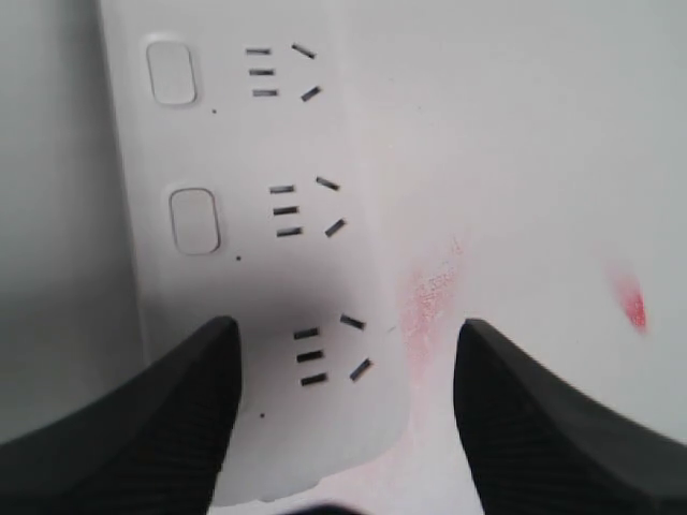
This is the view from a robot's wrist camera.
Let me check the distance from pixel (x=473, y=164) to the power strip at pixel (x=267, y=269). 10.7 centimetres
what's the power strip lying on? A pale surface with reddish smudges.
How far apart are pixel (x=555, y=457) and pixel (x=213, y=432) in real space, point to point? 5.9 centimetres
Of pixel (x=473, y=164) and pixel (x=74, y=171), which is a longer way from the camera? pixel (x=473, y=164)
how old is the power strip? Can't tell from the photo.
What's the depth to pixel (x=213, y=432)? 9.8 centimetres
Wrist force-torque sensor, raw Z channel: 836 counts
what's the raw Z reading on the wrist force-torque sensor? The raw Z channel reads 836 counts.
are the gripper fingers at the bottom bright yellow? No, they're black.
